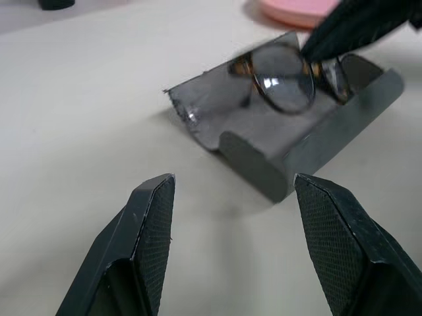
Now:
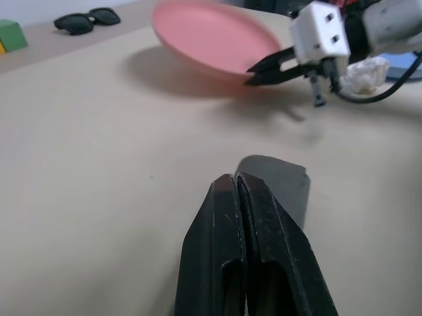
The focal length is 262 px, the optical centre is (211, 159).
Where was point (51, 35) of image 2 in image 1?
out of view
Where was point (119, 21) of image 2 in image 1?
out of view
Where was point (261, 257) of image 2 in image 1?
on the gripper
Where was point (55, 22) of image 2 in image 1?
out of view
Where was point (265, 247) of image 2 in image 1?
on the gripper
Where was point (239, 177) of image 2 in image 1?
on the gripper
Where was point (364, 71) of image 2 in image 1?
out of view
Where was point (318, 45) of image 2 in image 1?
out of view
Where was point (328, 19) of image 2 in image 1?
out of view
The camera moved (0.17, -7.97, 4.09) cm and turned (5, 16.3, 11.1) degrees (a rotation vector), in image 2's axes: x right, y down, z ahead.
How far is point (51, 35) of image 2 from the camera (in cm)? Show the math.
In image 1: out of view, so can't triangulate
Depth by eye ≈ 50.9 cm
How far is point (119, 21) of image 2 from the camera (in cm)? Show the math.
In image 1: out of view, so can't triangulate
Depth by eye ≈ 56.2 cm
